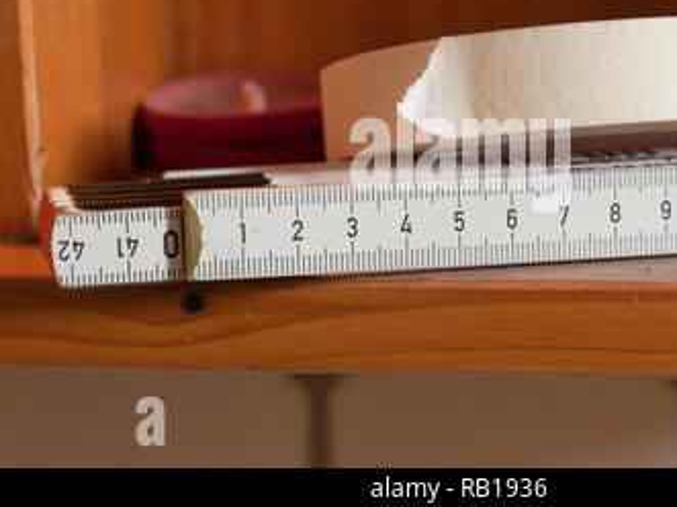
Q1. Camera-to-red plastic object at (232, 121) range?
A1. Along the camera's viewing axis, the red plastic object at (232, 121) is 36.2cm out.

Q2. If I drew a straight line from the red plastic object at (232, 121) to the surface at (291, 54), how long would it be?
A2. The real-world distance between the red plastic object at (232, 121) and the surface at (291, 54) is approximately 5.2cm.

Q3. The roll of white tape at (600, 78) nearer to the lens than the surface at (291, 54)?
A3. Yes.

